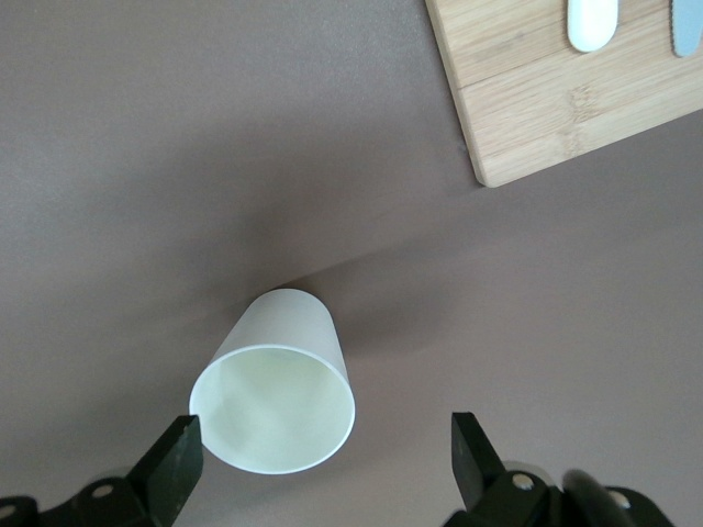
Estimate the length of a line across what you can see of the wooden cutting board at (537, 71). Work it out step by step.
Real size ≈ 11.1 cm
Edge pixels: (453, 95), (679, 31)
Size in pixels = √((679 − 453)² + (95 − 31)²) = 235 px
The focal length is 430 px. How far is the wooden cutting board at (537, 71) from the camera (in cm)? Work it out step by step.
Depth = focal length × real size / size in pixels = 430 × 11.1 / 235 = 20.3 cm
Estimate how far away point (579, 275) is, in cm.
27.0
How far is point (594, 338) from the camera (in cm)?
28.9
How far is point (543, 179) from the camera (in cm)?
24.6
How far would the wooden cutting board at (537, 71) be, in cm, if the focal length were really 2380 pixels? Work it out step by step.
Depth = focal length × real size / size in pixels = 2380 × 11.1 / 235 = 112.4 cm
